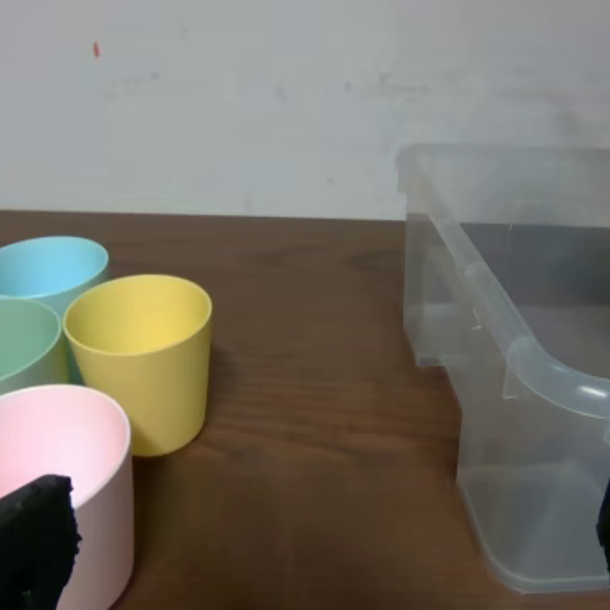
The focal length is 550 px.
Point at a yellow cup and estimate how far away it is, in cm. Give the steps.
Pixel: (138, 321)
Edge pixels: (138, 277), (138, 454)
Size in pixels = 454 - 277 = 177 px
Actual size ≈ 10.2 cm
Distance from the camera = focal length * actual size / size in pixels = 550 * 10.2 / 177 = 31.7 cm
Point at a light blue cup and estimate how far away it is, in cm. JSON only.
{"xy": [46, 270], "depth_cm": 35.9}
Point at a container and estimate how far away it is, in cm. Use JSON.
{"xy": [539, 226], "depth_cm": 41.2}
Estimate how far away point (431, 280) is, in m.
0.351
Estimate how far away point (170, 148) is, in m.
0.568
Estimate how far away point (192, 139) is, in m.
0.562
